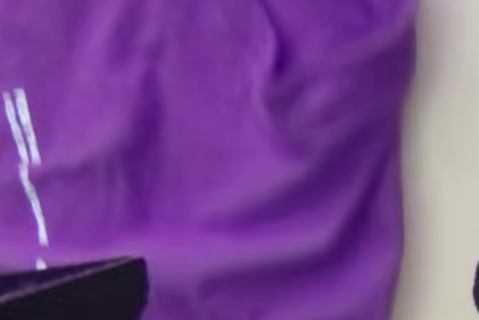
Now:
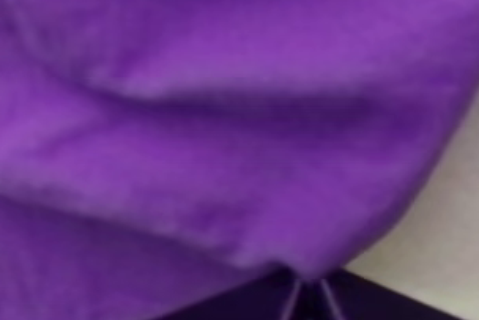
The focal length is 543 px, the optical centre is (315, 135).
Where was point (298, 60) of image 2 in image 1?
[326, 307]
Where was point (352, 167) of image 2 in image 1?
out of view
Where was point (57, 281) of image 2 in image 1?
out of view
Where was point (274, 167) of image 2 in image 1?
out of view
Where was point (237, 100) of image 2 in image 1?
out of view
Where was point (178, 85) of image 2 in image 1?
out of view
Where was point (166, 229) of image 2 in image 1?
out of view
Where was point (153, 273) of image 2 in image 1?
out of view
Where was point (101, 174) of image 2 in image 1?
out of view
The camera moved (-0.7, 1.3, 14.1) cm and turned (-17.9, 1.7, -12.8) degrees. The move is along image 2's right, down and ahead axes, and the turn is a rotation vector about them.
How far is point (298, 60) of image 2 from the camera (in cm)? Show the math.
Same point in image 1: (326, 307)
Lens distortion: too large to triangulate
Depth by eye ~ 8.9 cm
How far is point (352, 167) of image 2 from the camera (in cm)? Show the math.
Same point in image 1: out of view, so can't triangulate
Depth by eye ~ 9.6 cm
